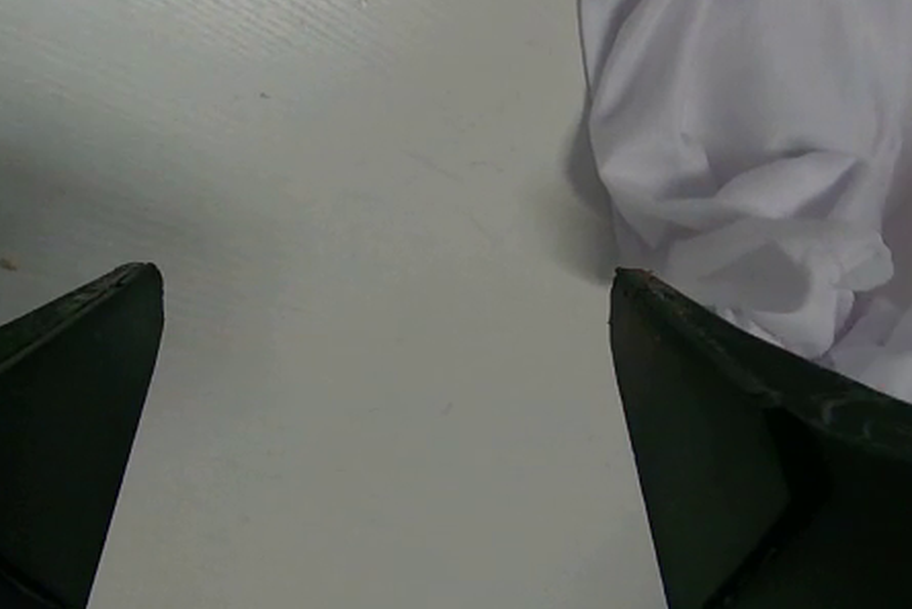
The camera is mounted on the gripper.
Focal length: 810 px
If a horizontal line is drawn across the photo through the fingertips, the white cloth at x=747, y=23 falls above it.
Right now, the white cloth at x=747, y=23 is 31.3 centimetres from the gripper tips.
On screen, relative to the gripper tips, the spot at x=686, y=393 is lower.
